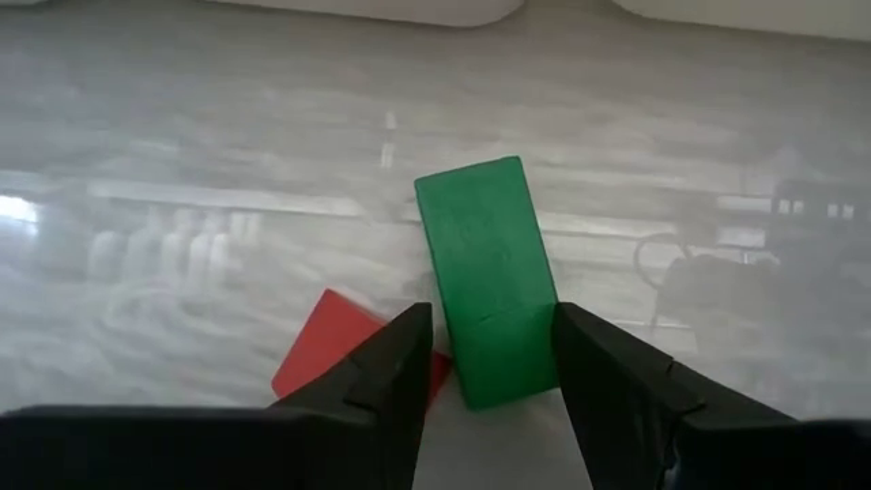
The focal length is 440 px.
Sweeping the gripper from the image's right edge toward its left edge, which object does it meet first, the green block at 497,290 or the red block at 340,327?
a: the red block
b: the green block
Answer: b
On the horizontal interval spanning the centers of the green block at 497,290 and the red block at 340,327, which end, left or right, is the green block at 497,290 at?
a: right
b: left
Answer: a
